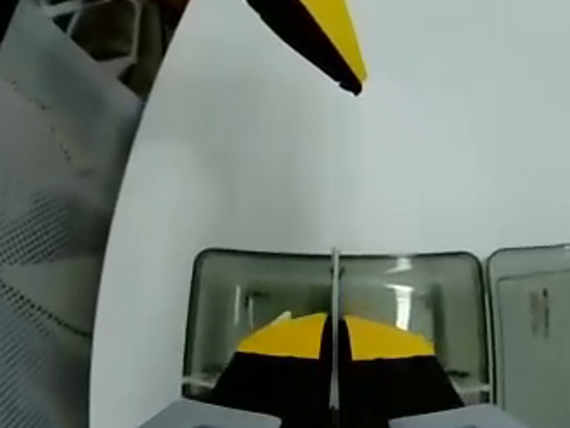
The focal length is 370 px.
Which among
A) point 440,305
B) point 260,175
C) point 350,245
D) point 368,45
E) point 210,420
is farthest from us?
point 368,45

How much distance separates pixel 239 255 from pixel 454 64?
0.644 ft

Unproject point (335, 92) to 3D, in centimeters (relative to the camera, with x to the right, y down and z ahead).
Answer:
(3.1, -7.7, 22.4)

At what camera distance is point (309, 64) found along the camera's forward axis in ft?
0.774

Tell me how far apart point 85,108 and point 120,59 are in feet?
2.500

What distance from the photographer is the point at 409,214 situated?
0.188 meters

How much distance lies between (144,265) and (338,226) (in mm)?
110

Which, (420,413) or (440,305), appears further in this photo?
(440,305)

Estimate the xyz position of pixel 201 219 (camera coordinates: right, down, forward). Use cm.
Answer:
(-4.7, 0.4, 20.3)

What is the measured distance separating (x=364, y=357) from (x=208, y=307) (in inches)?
3.19

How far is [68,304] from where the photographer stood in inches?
8.03

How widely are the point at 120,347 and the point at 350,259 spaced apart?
0.137m

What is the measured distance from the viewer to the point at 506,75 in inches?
8.36

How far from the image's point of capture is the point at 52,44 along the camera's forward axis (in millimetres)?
181

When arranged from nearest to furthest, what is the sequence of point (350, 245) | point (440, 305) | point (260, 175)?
point (440, 305) < point (350, 245) < point (260, 175)

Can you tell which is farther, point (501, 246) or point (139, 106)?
point (139, 106)

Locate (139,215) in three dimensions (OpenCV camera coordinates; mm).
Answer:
(-88, 3, 210)

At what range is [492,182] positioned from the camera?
0.611 feet

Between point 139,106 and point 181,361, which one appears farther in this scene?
point 139,106

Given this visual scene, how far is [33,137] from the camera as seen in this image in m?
0.187

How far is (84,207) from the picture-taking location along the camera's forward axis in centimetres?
21.9

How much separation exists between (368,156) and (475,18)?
0.166 meters

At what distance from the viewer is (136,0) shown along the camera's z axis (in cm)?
63.8
